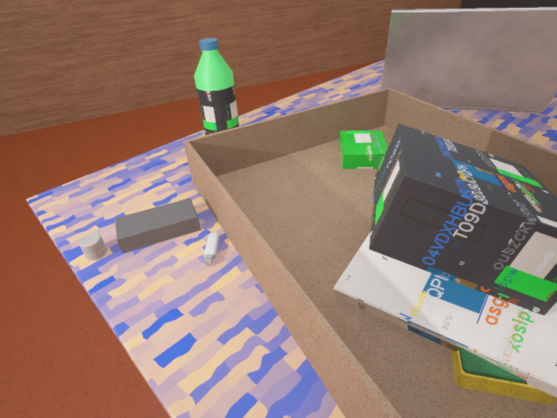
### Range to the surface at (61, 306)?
1.301 m

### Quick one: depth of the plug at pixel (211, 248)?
0.438 m

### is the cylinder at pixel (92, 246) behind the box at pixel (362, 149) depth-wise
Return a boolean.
false

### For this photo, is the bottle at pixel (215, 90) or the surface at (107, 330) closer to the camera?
the bottle at pixel (215, 90)

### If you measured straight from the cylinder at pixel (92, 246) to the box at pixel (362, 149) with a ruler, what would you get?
0.415 m

